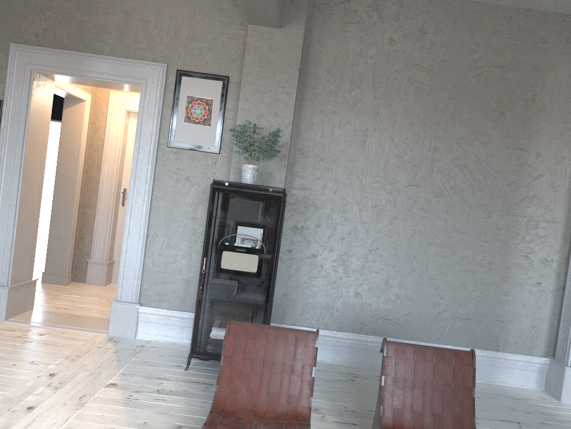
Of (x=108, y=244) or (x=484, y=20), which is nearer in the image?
(x=484, y=20)

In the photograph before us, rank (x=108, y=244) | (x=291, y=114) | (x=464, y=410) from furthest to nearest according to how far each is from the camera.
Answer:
(x=108, y=244), (x=291, y=114), (x=464, y=410)

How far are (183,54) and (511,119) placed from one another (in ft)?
9.58

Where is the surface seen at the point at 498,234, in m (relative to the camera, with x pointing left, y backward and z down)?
(-1.69, -4.37, 0.18)

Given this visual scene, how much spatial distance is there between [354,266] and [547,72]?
2.39 metres

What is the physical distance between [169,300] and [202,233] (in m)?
0.66

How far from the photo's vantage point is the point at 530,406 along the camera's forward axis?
3.95 metres

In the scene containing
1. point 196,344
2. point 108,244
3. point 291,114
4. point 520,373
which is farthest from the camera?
point 108,244

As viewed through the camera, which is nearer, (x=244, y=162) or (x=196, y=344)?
(x=196, y=344)

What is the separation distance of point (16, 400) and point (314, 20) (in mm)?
3577

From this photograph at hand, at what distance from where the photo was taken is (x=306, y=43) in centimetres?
429

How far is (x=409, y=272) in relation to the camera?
14.4ft

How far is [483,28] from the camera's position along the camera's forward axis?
4.31 metres

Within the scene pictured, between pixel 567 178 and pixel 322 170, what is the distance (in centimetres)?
217

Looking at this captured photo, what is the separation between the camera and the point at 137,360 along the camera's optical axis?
382 cm

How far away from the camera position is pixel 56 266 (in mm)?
5887

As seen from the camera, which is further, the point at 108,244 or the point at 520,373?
the point at 108,244

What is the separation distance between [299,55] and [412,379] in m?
2.72

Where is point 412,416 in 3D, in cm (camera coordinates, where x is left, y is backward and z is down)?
(-55, -255, 104)

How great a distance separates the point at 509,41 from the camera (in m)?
4.32

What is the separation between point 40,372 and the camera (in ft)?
11.0

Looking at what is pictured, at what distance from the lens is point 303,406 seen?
2.53 m

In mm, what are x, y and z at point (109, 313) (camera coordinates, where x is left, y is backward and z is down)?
(1998, -4988, 1000)
